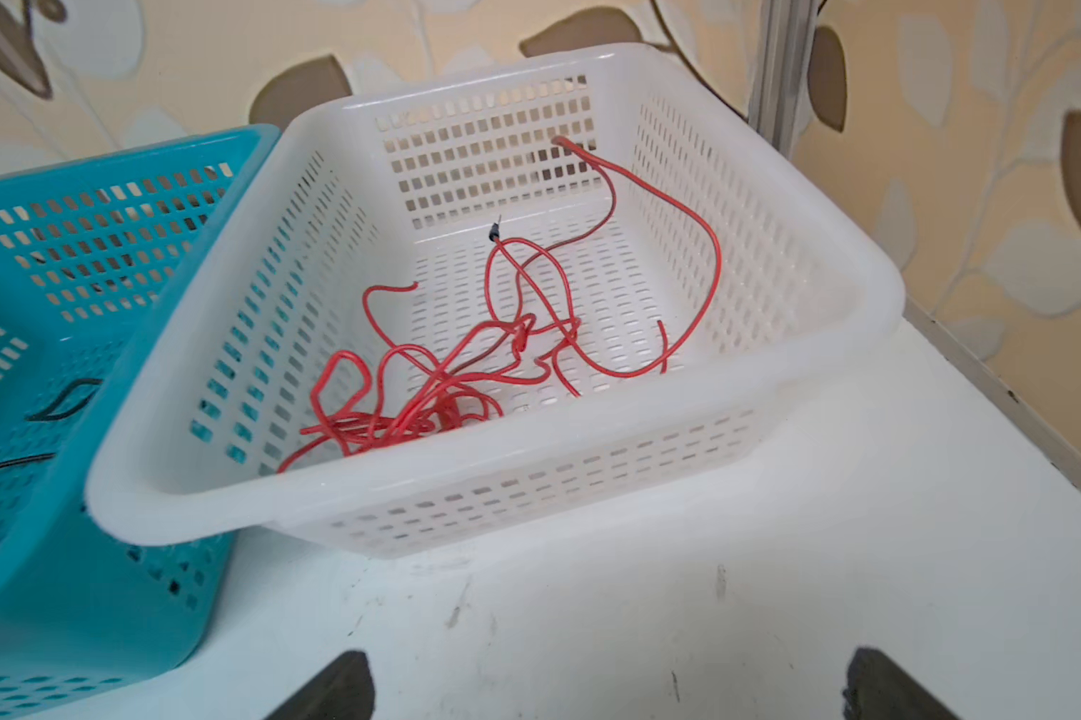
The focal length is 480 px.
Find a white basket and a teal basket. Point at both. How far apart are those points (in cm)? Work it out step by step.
White basket: pixel (385, 183), depth ≈ 38.7 cm
Teal basket: pixel (47, 611), depth ≈ 14.4 cm
Gap in the image plane ≈ 22.7 cm
Depth gap = 38.7 - 14.4 = 24.3 cm
Total distance = sqrt(gap in the image plane^2 + depth gap^2) = sqrt(22.7^2 + 24.3^2) = 33.3 cm
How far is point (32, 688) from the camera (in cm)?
16.8
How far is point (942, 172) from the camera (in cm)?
29.5
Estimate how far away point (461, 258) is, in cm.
39.8
